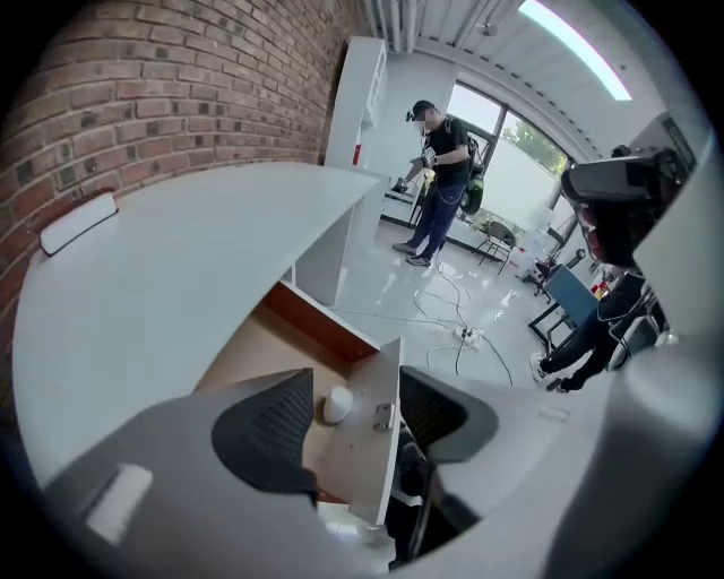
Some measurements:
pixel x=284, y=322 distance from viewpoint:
35.7 centimetres
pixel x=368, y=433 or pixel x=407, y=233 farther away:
pixel x=407, y=233
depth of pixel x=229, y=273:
10.3 centimetres
